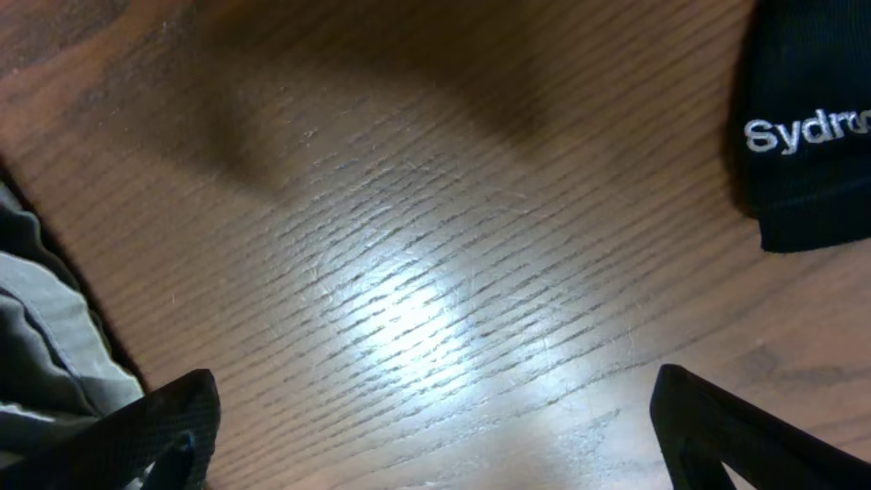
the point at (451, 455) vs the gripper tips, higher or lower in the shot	lower
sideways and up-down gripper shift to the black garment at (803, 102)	right 9.9 cm, up 5.7 cm
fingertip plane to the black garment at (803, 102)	5.1 cm
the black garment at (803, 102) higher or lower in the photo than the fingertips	higher
